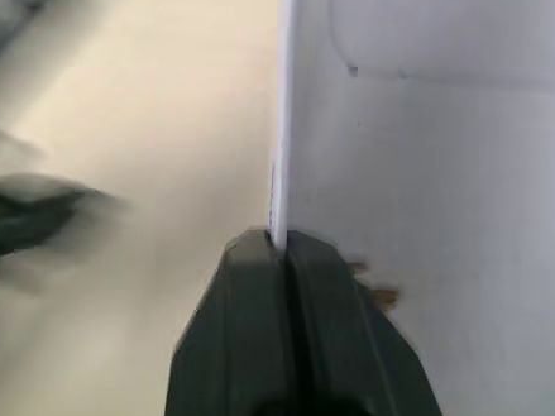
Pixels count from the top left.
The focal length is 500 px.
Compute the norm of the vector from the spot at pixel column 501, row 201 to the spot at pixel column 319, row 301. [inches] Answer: ~3.1in
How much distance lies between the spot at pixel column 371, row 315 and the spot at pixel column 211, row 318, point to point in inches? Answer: ~0.9in
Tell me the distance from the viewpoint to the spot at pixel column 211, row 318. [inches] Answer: ~2.6in
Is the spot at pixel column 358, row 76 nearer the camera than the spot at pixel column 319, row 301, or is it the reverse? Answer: the spot at pixel column 319, row 301
